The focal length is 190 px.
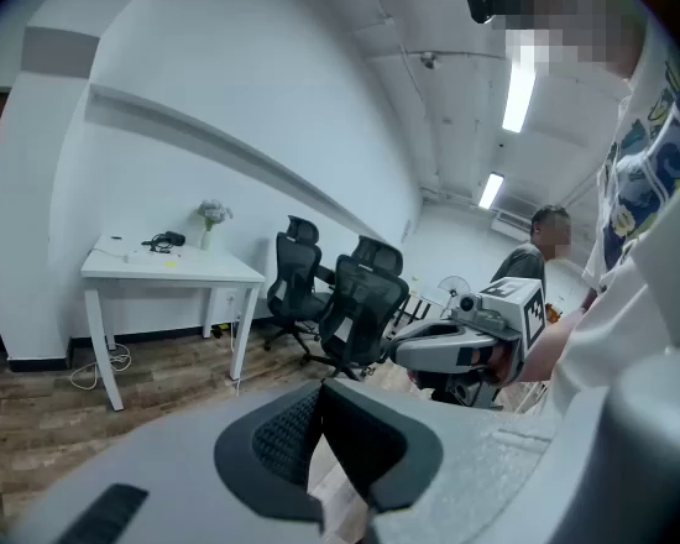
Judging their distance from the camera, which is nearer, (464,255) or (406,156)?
(406,156)

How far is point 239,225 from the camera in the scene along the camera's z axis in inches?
53.10

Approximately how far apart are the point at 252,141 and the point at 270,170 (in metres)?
0.33

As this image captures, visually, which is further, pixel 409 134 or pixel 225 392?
pixel 409 134

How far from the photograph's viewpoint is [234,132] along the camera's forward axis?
3.144ft

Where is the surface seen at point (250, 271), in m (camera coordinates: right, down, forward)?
(-0.512, -0.007, 0.998)

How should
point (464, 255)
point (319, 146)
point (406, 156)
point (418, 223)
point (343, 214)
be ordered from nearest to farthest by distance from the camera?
1. point (319, 146)
2. point (343, 214)
3. point (406, 156)
4. point (464, 255)
5. point (418, 223)

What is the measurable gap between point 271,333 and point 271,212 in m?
1.22

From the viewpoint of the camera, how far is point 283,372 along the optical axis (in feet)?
4.47

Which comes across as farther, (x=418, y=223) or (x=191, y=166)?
(x=418, y=223)

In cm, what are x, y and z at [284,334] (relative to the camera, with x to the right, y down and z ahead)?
(-59.3, 68.0, 190.3)

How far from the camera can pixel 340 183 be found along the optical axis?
201.1 centimetres

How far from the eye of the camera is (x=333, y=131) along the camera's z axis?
65.14 inches

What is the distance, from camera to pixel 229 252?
1.34 metres

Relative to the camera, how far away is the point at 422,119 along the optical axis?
236.7cm

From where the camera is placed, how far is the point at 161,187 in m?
0.80

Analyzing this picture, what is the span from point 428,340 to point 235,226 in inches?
60.27

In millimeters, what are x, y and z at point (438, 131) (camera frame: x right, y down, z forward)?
(1721, -2421, 2646)

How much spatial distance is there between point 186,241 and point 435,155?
13.421ft

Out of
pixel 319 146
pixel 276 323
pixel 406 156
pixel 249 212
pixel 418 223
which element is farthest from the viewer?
pixel 418 223

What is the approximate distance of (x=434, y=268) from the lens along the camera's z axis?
478.1 centimetres

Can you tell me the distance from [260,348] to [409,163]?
4.17 m

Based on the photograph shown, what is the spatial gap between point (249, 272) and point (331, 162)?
1.48m
